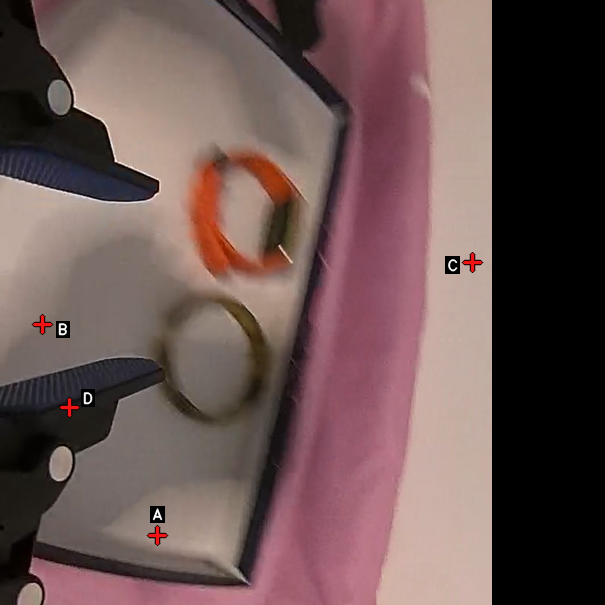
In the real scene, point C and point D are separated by 27.7 cm, point to point.
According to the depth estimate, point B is 17.4 cm from the camera.
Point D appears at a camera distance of 8.3 cm.
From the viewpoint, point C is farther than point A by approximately 9.5 cm.
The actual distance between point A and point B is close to 10.5 cm.
